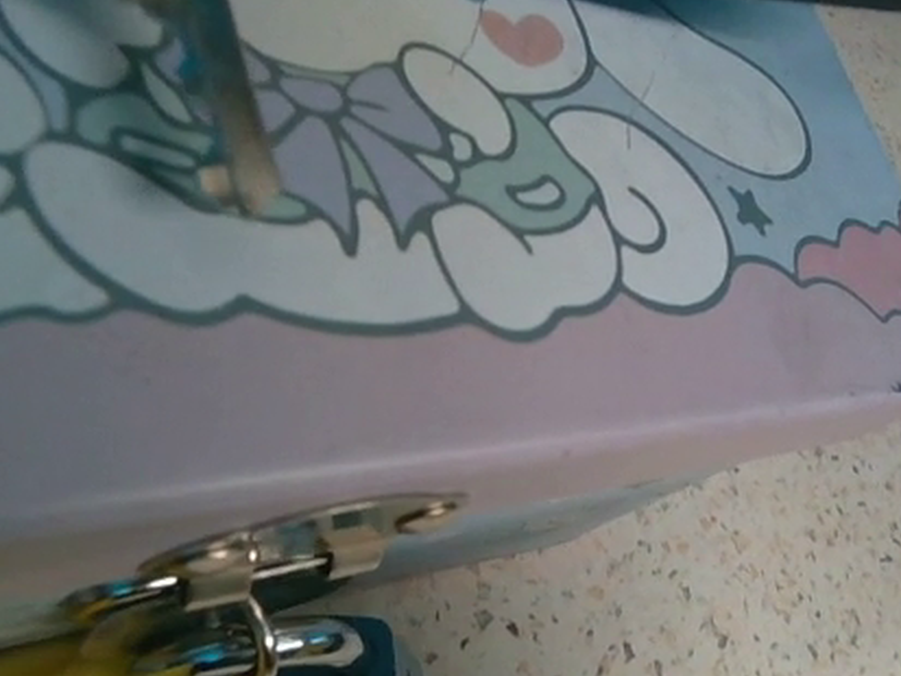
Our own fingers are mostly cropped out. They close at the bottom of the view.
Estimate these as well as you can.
Distance between end-effector fingertips and the tin at (491, 402)? 2.0 inches
